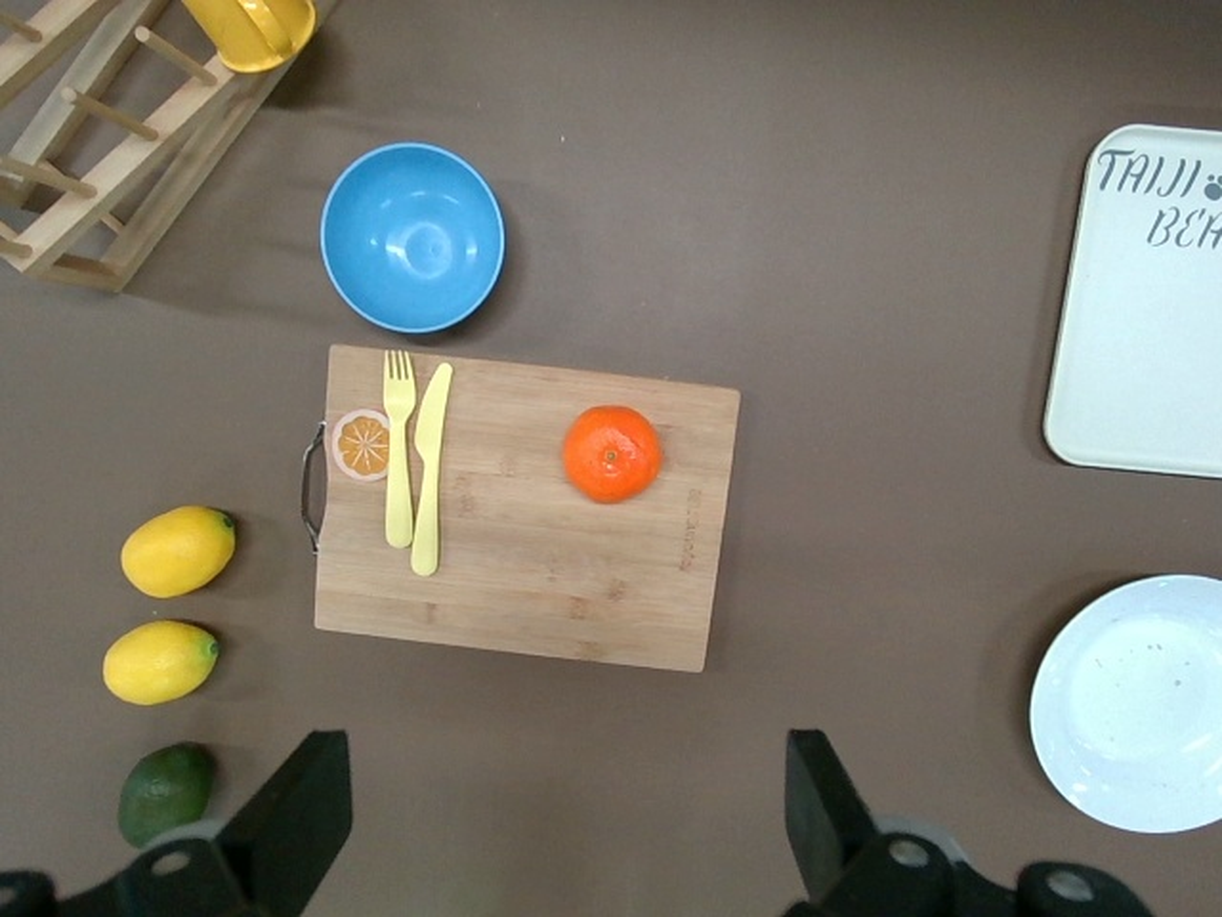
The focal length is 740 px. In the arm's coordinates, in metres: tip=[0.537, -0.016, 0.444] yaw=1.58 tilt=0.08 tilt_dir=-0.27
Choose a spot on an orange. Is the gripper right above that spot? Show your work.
Orange: at (613, 447)
Spot straight below the gripper: (614, 465)
Error right in the picture ≈ -0.001 m
Error up in the picture ≈ 0.013 m
Picture right, in the arm's axes = (cos(yaw), sin(yaw)) = (cos(1.58), sin(1.58)) = (-0.009, 1.000)
Picture up, in the arm's axes = (-sin(yaw), cos(yaw)) = (-1.000, -0.009)
Move = error right * picture right + error up * picture up = -0.001 * (-0.009, 1.000) + 0.013 * (-1.000, -0.009) = (-0.013, -0.001) m
New position = tip + move = (0.537, -0.016) + (-0.013, -0.001) = (0.524, -0.017) m
Distance to move = sqrt((-0.013)^2 + (-0.001)^2) = 0.013 m
Lined up (within 0.02 m)? 0.013 < 0.02, so yes
